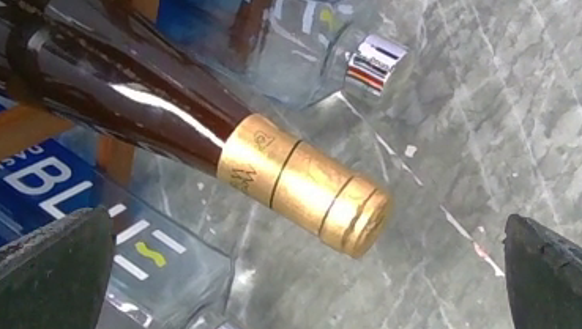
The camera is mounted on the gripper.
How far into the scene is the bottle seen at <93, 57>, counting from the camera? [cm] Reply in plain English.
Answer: Looks like 27.4 centimetres.
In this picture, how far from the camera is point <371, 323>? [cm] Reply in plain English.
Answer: Estimated at 37.1 centimetres.
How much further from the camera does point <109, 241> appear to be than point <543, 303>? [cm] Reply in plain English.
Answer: Around 3.2 centimetres, I think.
